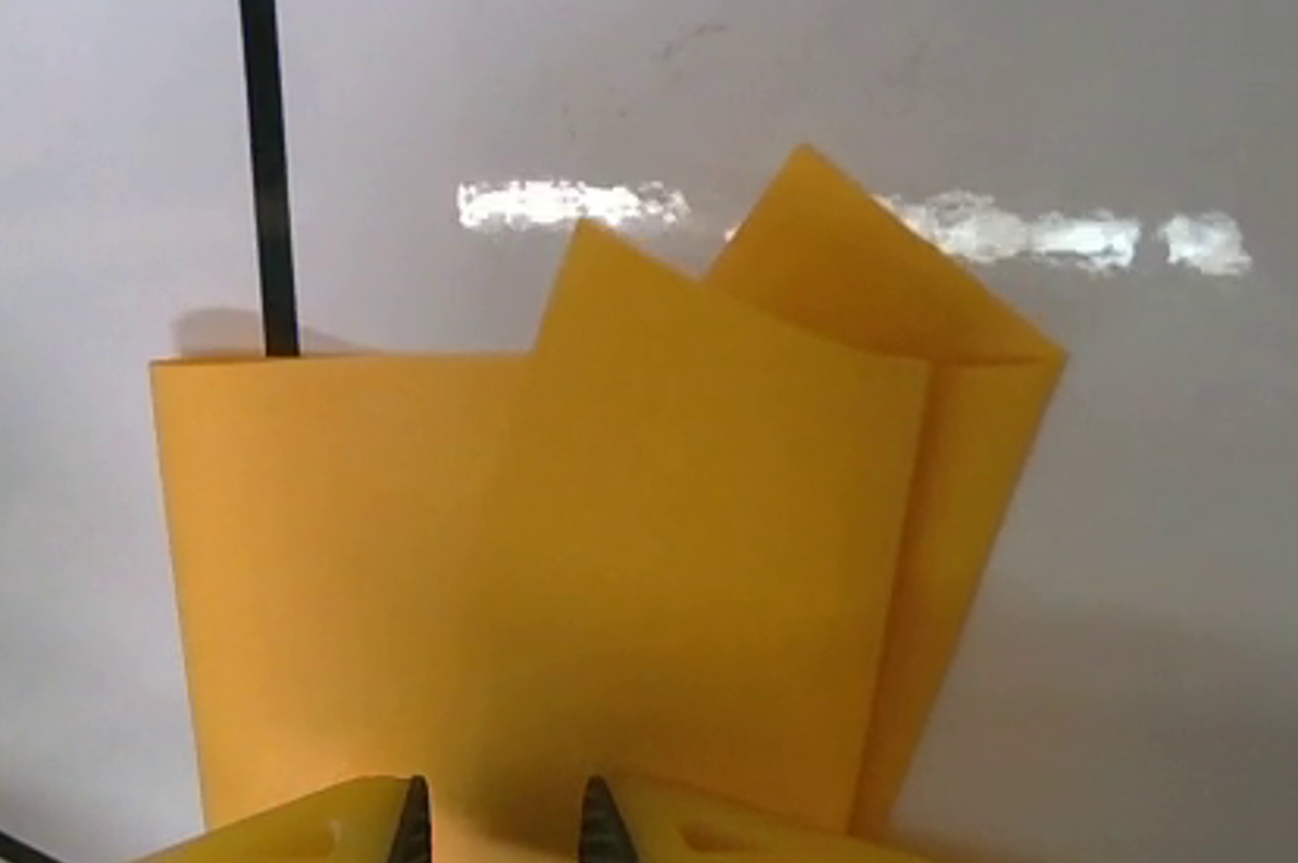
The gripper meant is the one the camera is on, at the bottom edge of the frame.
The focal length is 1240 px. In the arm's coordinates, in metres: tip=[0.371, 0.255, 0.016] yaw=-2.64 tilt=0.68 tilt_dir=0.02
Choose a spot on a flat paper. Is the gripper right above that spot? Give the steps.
Flat paper: pixel (548, 523)
Going straight down, the gripper lands at: (536, 821)
Offset right in the picture ≈ 0.003 m
Offset up in the picture ≈ 0.024 m
Picture right, in the arm's axes = (cos(yaw), sin(yaw)) = (cos(-2.64), sin(-2.64)) = (-0.877, -0.481)
Picture up, in the arm's axes = (-sin(yaw), cos(yaw)) = (0.481, -0.877)
Move = offset right × picture right + offset up × picture up = 0.003 × (-0.877, -0.481) + 0.024 × (0.481, -0.877) = (0.009, -0.022) m
New position = tip + move = (0.371, 0.255) + (0.009, -0.022) = (0.380, 0.233) m
Length of the move = √(0.009² + (-0.022)²) = 0.024 m
Lined up (within 0.02 m)? 0.024 ≥ 0.02, so no
